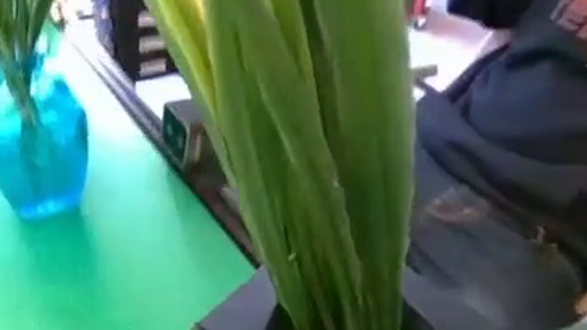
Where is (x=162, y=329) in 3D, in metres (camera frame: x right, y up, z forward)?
(-0.087, -0.110, 0.341)

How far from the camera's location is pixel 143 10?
2.553 feet

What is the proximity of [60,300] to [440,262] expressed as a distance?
465mm

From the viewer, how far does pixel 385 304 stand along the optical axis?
0.261 ft

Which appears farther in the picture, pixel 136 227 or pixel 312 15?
pixel 136 227

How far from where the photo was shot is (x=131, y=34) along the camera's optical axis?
786 millimetres

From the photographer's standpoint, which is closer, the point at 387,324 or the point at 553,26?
the point at 387,324

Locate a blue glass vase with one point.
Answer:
[29, 146]

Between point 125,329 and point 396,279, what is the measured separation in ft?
0.98

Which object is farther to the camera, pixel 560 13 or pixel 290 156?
pixel 560 13

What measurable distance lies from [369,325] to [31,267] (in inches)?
13.68

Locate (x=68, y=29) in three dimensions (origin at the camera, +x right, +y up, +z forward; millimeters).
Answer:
(-271, 162, 634)

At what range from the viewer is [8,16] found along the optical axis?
309mm

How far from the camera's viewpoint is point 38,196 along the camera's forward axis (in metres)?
0.38

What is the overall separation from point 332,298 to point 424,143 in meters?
0.74

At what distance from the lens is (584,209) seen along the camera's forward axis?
0.66 m

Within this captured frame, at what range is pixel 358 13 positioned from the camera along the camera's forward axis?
6.6 cm

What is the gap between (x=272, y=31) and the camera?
67 mm
